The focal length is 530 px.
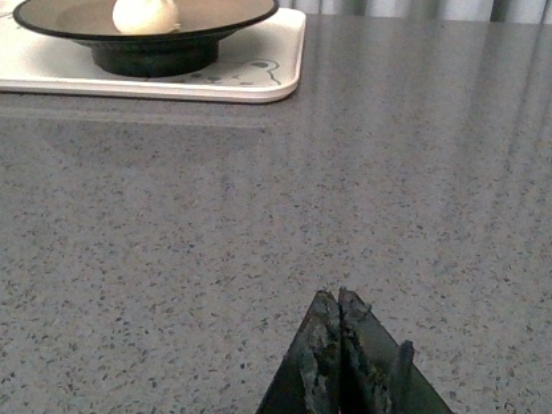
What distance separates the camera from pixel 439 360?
0.199m

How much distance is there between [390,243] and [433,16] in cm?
52.7

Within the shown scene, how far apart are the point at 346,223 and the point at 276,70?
23.2 centimetres

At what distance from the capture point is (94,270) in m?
0.239

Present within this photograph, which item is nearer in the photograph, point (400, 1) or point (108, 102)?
point (108, 102)

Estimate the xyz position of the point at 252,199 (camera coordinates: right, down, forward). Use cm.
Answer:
(-1.3, -0.4, 29.1)

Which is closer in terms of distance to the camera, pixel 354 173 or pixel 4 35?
pixel 354 173

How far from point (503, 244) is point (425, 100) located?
19.2cm

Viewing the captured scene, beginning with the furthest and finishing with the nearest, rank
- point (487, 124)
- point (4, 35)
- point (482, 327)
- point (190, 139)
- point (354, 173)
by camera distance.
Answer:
point (4, 35), point (487, 124), point (190, 139), point (354, 173), point (482, 327)

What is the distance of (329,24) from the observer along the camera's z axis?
630mm

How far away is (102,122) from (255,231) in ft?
0.566

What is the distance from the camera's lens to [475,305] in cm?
22.4

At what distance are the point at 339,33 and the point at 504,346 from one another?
466 millimetres

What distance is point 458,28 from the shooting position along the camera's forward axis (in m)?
0.626

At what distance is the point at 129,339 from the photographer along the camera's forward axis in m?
0.205

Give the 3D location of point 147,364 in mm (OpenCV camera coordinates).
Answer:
(-47, 57, 195)

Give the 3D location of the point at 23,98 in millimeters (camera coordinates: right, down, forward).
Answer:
(-199, -85, 412)

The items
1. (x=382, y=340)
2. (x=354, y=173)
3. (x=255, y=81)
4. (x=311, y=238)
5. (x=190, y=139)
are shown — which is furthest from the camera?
(x=255, y=81)

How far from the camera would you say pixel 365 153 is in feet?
1.125

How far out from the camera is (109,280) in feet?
0.766

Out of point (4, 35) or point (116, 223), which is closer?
point (116, 223)

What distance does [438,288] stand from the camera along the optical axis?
9.17 inches

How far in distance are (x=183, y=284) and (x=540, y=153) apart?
0.254 metres
